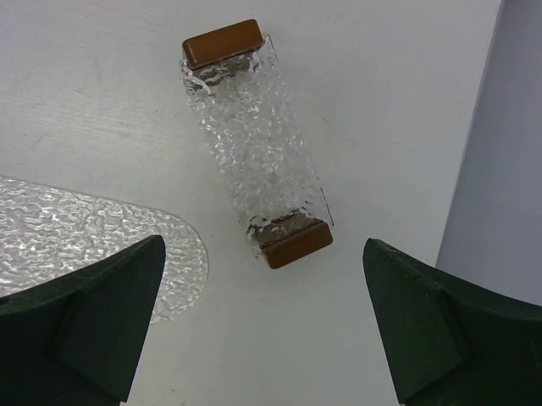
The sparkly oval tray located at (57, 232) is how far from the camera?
around 30.5 centimetres
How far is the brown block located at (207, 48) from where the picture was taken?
around 24.4 centimetres
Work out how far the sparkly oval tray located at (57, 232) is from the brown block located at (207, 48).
around 21.5 centimetres
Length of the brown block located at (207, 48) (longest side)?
around 5.9 centimetres
